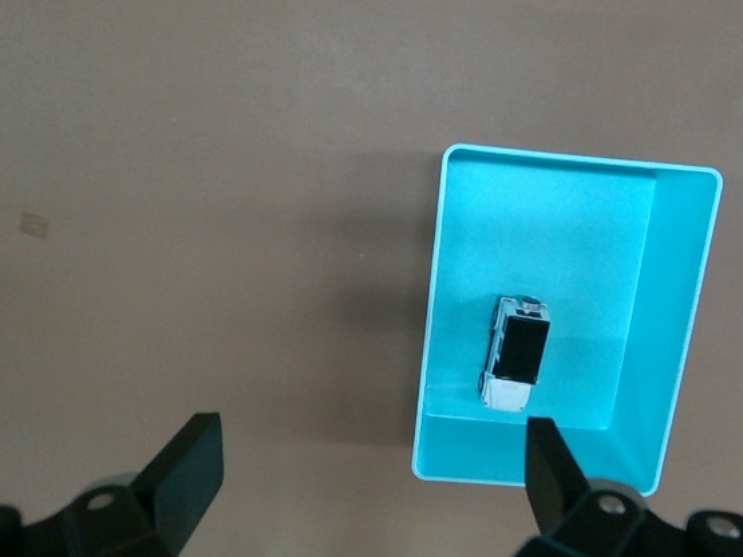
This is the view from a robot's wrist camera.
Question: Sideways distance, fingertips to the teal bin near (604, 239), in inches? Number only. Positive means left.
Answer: -8.6

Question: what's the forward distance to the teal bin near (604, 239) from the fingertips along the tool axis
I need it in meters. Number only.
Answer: 0.390

